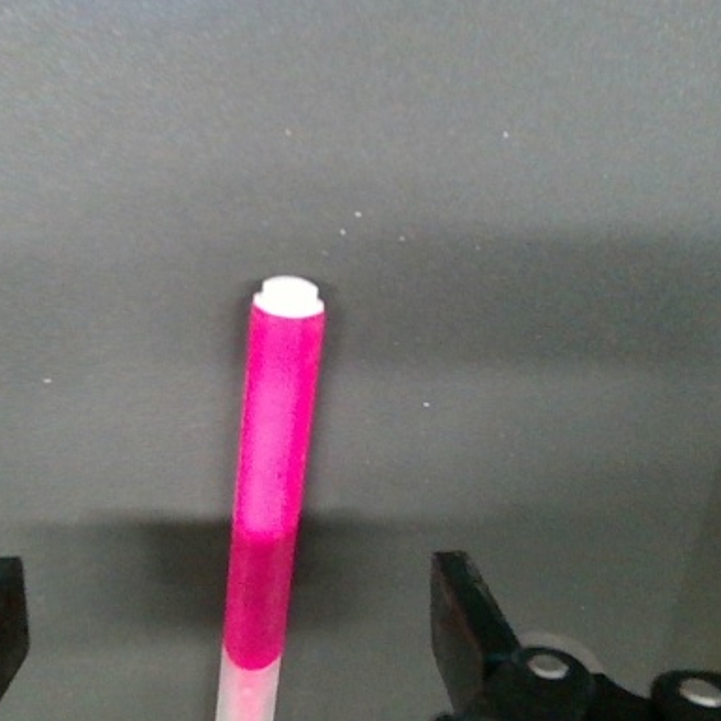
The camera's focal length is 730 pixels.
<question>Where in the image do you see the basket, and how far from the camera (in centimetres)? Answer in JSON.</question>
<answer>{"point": null, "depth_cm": null}</answer>
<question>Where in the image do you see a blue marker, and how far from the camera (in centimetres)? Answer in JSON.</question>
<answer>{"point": null, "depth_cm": null}</answer>
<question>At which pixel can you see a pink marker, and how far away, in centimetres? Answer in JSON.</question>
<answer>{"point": [276, 508], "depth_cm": 16.8}</answer>
